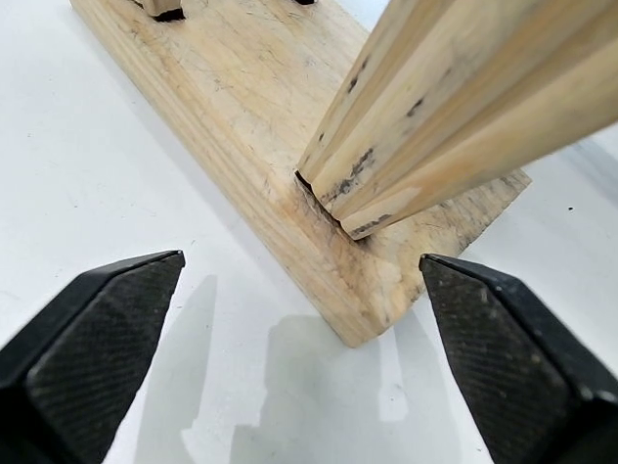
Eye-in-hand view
In this picture, how far from the camera is the point at 303,16 in millimeters? Digits only.
Answer: 192
In this picture, how far from the camera is the point at 288,294 in millimeters? Digits only.
Answer: 126
In this picture, how far from the camera is the point at 397,79 in millimeters? Digits only.
Answer: 73
In this picture, how far from the camera is the point at 248,60 in millimeters? Digits only.
Answer: 155
In this picture, how far from the camera is the point at 273,174 in millimeters? Digits only.
Answer: 122
In this picture, how far from the camera is the point at 387,115 in millimeters? Digits only.
Answer: 79
